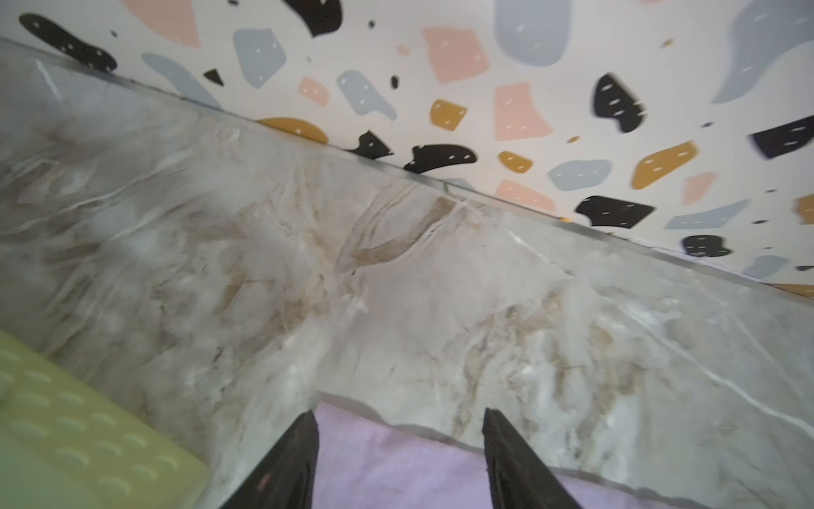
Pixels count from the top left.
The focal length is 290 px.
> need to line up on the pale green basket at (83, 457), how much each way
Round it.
Correction is 11 cm to the left and 1 cm down.
